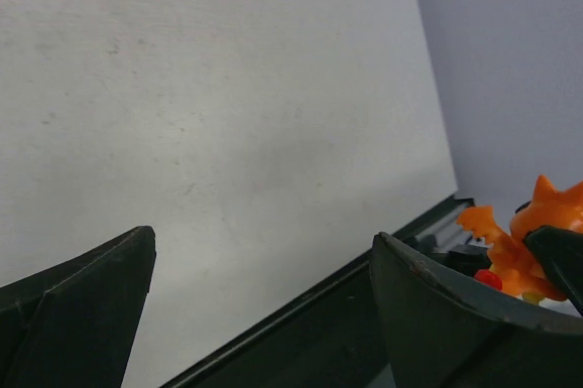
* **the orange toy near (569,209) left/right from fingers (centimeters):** right: 15.4
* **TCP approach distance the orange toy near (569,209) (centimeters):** 4.1
